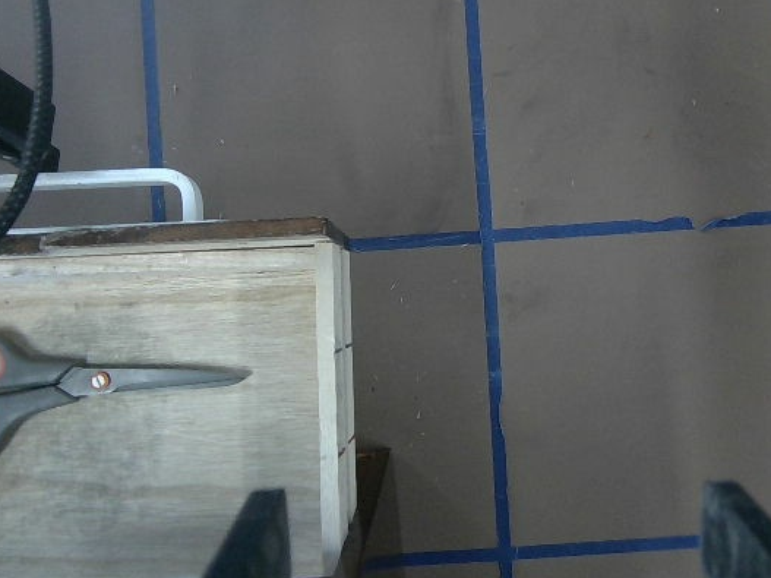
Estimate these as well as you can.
Query: gripper has to go right for the scissors?
Result: No
Query: How far must the jaws travel forward to reach the level of the scissors? Use inches.
Result: Around 8.6 inches
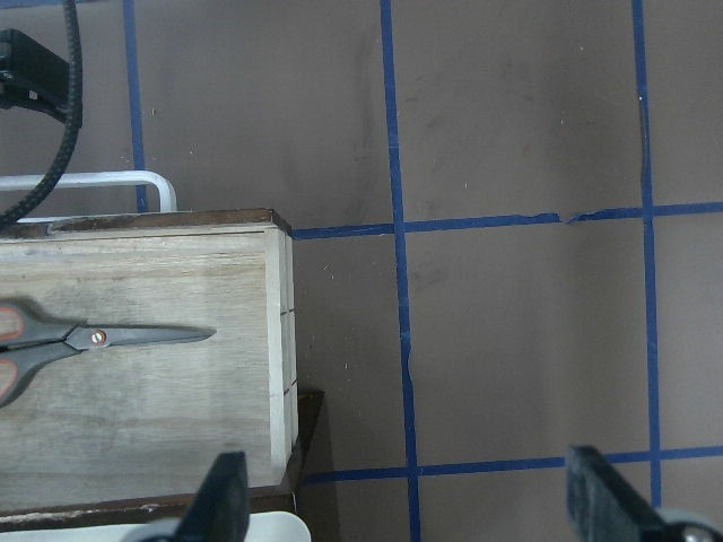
Query: gripper has to go right for the scissors?
Result: No
Query: How far must the jaws travel forward to reach the level of the scissors? Use inches.
Result: Around 8.5 inches
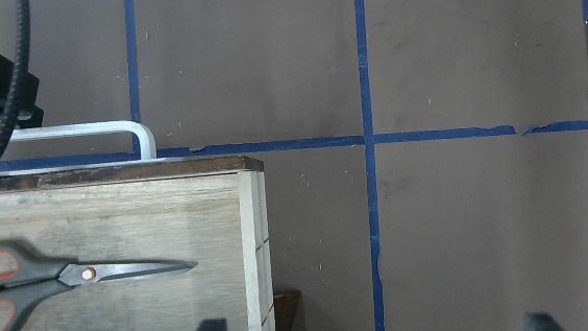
Query: gripper has to go right for the scissors?
Result: No
Query: How far must the jaws travel forward to reach the level of the scissors? Use inches.
Result: Around 6.2 inches
